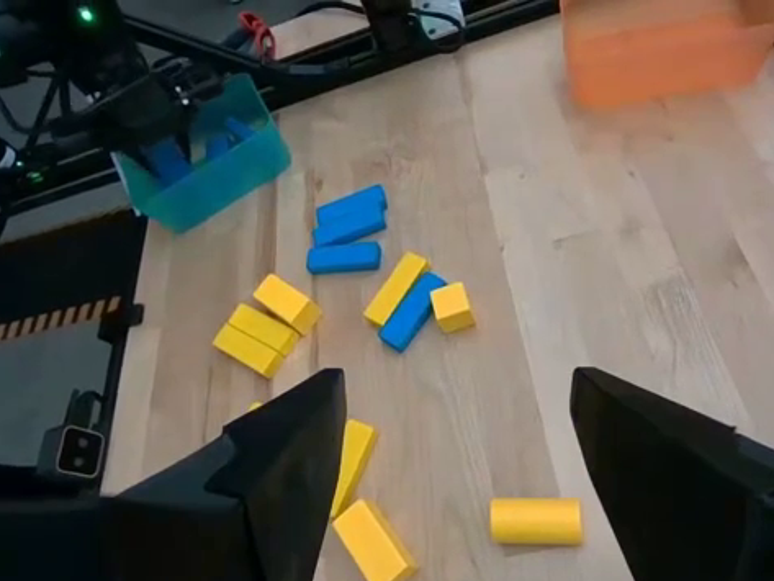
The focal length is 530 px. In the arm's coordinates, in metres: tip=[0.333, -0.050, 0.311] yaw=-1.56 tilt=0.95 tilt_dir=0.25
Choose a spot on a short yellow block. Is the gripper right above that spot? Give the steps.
Short yellow block: pixel (277, 295)
Where the gripper would land: (569, 551)
Error right in the image ≈ -0.237 m
Error up in the image ≈ 0.227 m
Image right, in the arm's axes = (cos(yaw), sin(yaw)) = (cos(-1.56), sin(-1.56)) = (0.011, -1.000)
Image up, in the arm's axes = (-sin(yaw), cos(yaw)) = (1.000, 0.011)
Move = error right * image right + error up * image up = -0.237 * (0.011, -1.000) + 0.227 * (1.000, 0.011) = (0.224, 0.239) m
New position = tip + move = (0.333, -0.050) + (0.224, 0.239) = (0.557, 0.189) m
Length of the move = sqrt(0.224^2 + 0.239^2) = 0.328 m
Lined up (within 0.02 m)? 0.328 >= 0.02, so no
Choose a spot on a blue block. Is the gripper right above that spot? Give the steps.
Blue block: pixel (398, 333)
Where the gripper would land: (569, 551)
Error right in the image ≈ -0.119 m
Error up in the image ≈ 0.176 m
Image right, in the arm's axes = (cos(yaw), sin(yaw)) = (cos(-1.56), sin(-1.56)) = (0.011, -1.000)
Image up, in the arm's axes = (-sin(yaw), cos(yaw)) = (1.000, 0.011)
Move = error right * image right + error up * image up = -0.119 * (0.011, -1.000) + 0.176 * (1.000, 0.011) = (0.175, 0.121) m
New position = tip + move = (0.333, -0.050) + (0.175, 0.121) = (0.508, 0.071) m
Length of the move = sqrt(0.175^2 + 0.121^2) = 0.213 m
Lined up (within 0.02 m)? 0.213 >= 0.02, so no
